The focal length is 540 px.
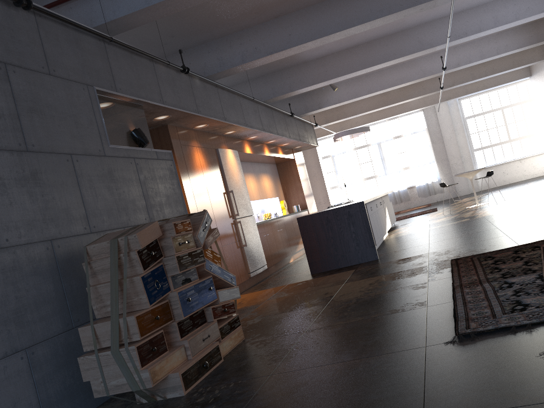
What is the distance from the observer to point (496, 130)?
68.0ft

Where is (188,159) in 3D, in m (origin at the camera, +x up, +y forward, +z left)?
(0.67, 8.08, 1.23)

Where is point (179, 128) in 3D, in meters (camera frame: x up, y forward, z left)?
(1.11, 8.04, 1.37)

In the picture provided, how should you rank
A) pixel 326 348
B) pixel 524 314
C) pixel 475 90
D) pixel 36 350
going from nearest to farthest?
pixel 524 314, pixel 36 350, pixel 326 348, pixel 475 90

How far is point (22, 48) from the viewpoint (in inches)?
176

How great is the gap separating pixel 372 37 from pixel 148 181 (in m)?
6.40

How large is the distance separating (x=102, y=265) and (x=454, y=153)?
62.2 feet

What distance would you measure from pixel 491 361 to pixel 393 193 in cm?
1914

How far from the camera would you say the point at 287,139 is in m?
12.4

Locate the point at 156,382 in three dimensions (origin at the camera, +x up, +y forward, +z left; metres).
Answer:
(-1.22, 3.72, 0.79)

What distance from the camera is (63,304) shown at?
13.6 feet

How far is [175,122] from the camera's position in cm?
773

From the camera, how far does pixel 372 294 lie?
571cm

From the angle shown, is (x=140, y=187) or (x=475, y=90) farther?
(x=475, y=90)

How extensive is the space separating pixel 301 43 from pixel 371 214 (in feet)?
11.5

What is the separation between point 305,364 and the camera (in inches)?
150

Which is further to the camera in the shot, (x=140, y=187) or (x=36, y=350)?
(x=140, y=187)

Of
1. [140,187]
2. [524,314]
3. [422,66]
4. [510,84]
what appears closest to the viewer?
[524,314]

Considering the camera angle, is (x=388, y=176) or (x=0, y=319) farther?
(x=388, y=176)

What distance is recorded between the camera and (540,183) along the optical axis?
639 inches

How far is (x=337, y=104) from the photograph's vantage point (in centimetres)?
1381

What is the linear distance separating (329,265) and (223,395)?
5.23 metres

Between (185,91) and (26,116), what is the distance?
323 cm
